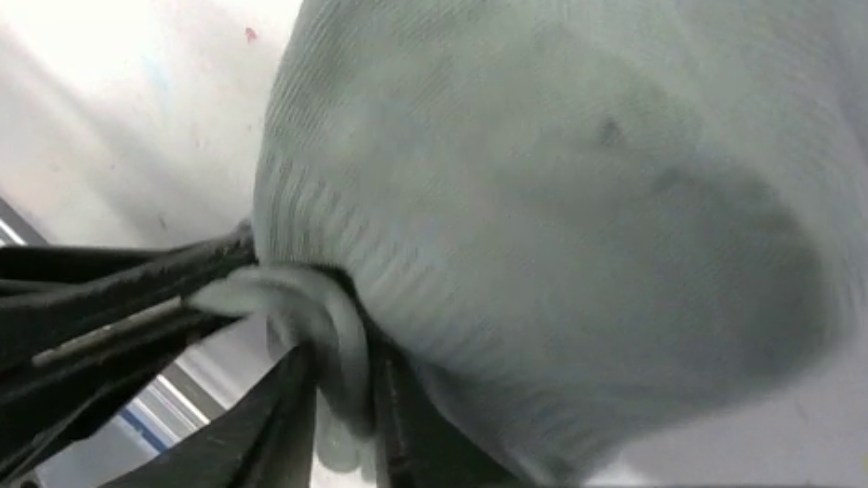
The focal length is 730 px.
Query: Distance between end-effector fingertips and the grey cloth at (610,92)? Tell me briefly.
Result: 8.1 cm in a straight line.
